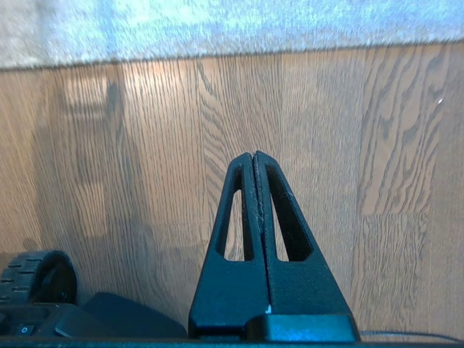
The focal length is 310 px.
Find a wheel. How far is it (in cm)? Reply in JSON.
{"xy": [38, 276], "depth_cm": 46.1}
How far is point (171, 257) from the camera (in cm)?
55.1
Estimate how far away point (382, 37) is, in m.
0.439
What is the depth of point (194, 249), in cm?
54.4
